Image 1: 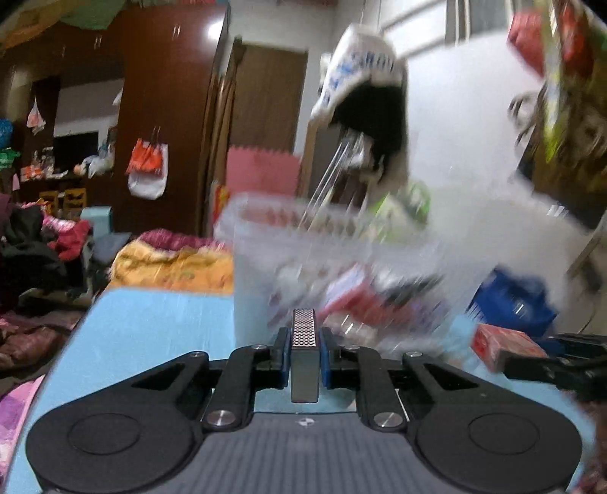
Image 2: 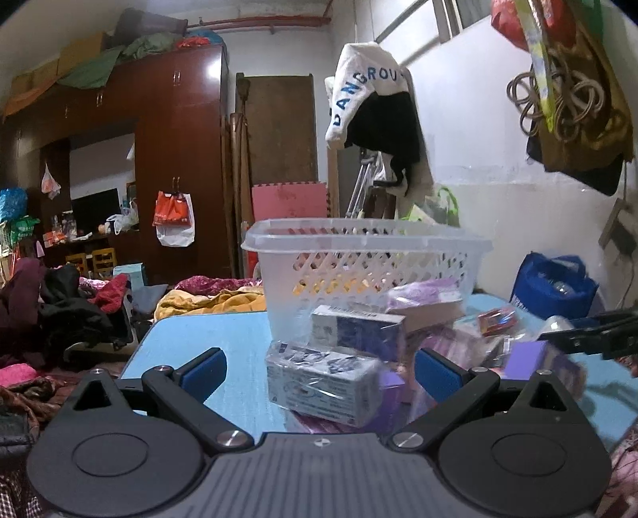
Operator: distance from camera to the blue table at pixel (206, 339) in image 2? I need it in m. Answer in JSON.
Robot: {"estimate_m": 0.34}
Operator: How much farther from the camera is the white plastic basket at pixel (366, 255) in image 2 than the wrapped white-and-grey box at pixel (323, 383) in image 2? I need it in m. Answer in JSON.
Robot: {"estimate_m": 0.13}
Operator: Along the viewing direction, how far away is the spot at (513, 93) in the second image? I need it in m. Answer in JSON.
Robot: {"estimate_m": 0.49}
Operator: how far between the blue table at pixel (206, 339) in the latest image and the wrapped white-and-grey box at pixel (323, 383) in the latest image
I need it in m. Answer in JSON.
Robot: {"estimate_m": 0.23}
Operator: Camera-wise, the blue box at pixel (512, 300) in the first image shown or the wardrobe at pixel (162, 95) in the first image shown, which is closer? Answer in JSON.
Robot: {"estimate": "blue box"}
